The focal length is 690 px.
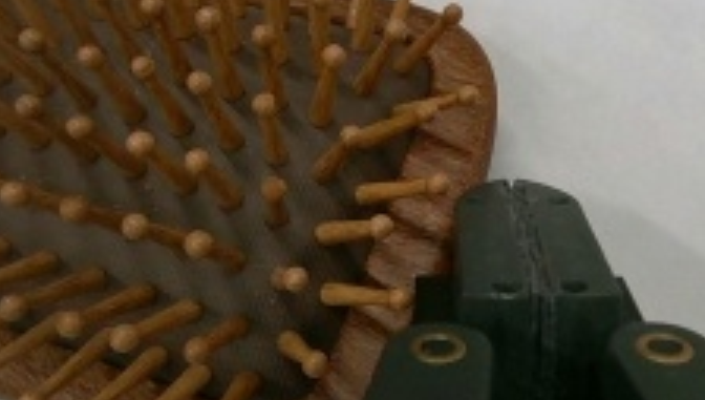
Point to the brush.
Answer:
(124, 209)

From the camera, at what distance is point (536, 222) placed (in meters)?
0.084

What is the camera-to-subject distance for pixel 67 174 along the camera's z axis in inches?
4.22

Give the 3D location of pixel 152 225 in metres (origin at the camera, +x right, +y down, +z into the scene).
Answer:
(-0.025, 0.003, 0.093)

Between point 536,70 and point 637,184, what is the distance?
30 millimetres

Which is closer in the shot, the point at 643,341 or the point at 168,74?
the point at 643,341

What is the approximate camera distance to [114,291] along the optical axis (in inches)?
3.93

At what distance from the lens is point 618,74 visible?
0.125m

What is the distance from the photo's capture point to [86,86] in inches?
4.30

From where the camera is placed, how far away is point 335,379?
0.283 ft

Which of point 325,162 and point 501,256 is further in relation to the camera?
point 325,162

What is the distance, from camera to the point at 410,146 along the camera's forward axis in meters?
0.097

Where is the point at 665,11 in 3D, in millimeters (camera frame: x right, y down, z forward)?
(63, -38, 129)

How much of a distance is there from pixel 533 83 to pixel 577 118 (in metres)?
0.011

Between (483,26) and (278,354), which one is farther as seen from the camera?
(483,26)

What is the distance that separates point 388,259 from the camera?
9.0 cm

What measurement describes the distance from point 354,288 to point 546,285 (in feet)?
0.086
